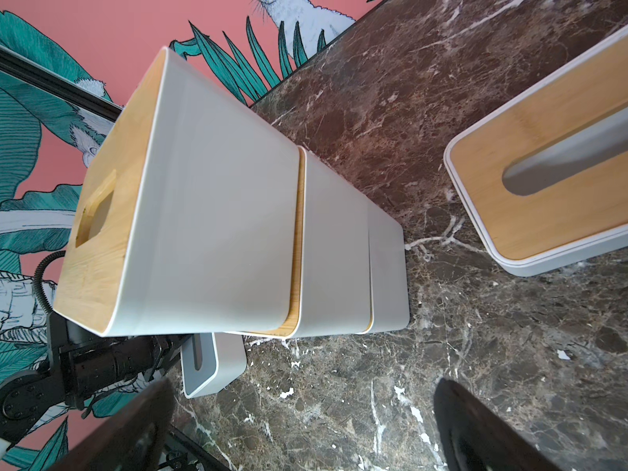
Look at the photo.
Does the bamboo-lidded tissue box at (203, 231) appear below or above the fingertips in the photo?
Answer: above
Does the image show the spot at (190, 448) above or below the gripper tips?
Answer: below
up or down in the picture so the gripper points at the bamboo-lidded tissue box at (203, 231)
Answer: up
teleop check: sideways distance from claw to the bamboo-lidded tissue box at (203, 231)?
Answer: left: 1.9 in
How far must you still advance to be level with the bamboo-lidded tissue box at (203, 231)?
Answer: approximately 2.0 in
